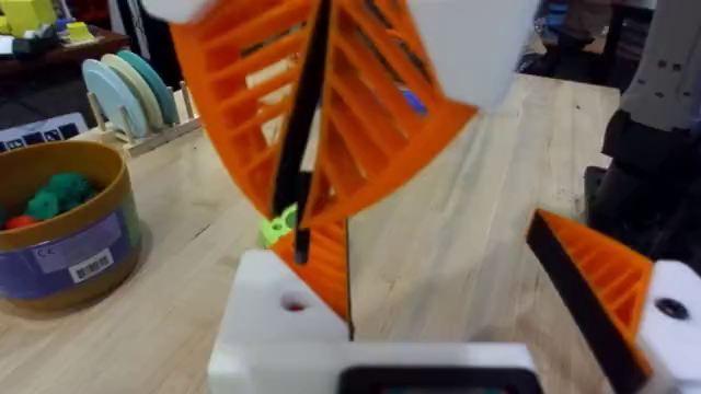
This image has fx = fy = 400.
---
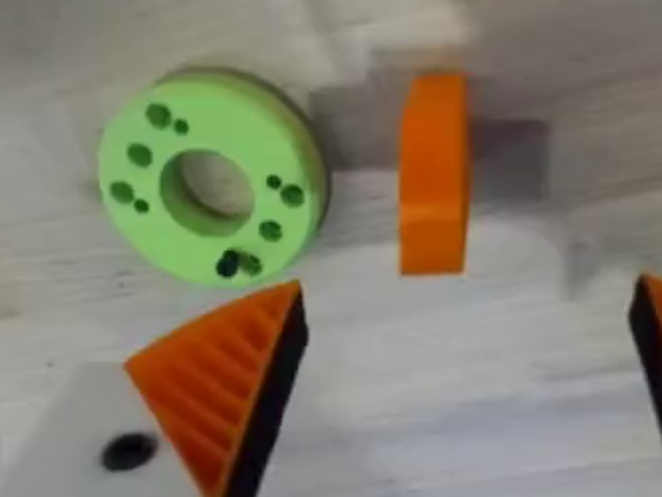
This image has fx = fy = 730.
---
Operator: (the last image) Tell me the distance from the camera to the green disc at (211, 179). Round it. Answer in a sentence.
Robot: The camera is 32 cm from the green disc at (211, 179).
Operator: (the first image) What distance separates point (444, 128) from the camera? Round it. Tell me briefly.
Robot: Maybe 10 cm.
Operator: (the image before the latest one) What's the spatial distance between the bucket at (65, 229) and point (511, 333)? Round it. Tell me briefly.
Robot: Approximately 36 cm.
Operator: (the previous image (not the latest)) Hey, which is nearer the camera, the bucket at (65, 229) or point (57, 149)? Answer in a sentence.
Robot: The bucket at (65, 229) is in front.
